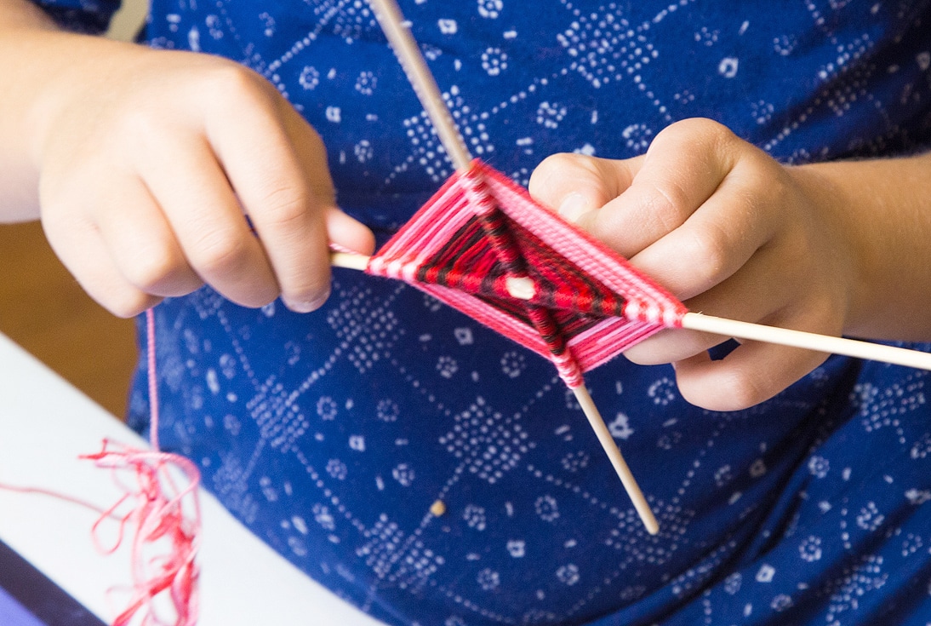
gripper opening for the wooden dowel @ [615, 459] - 0.3 cm
